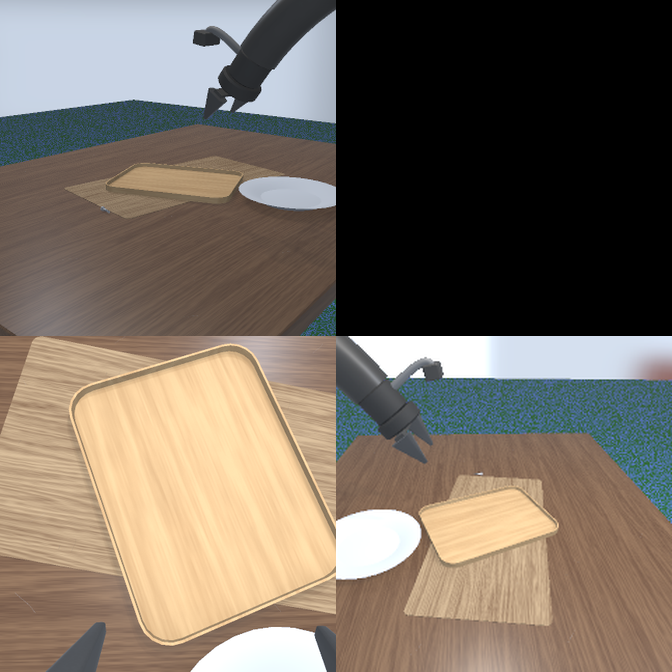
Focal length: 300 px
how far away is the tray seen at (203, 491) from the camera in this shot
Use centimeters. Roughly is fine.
29
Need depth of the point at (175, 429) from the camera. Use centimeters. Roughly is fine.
30
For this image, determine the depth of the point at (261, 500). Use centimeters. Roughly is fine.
28
